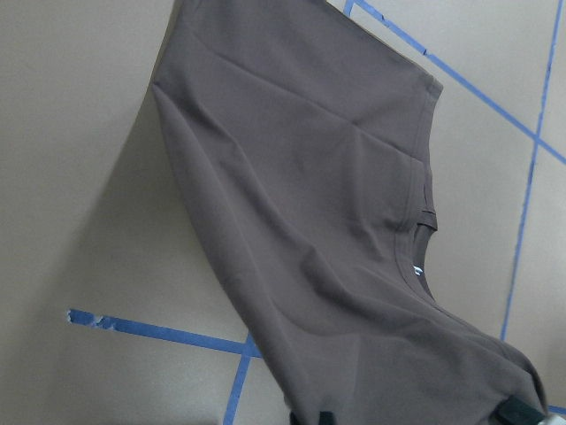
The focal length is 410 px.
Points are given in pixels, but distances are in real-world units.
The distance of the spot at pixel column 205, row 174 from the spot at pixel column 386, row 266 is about 0.24 meters.
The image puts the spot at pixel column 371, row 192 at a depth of 0.46 meters.
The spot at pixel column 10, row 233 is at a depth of 0.29 meters.
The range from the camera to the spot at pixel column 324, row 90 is 0.43 meters.
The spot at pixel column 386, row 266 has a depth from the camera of 0.46 meters.
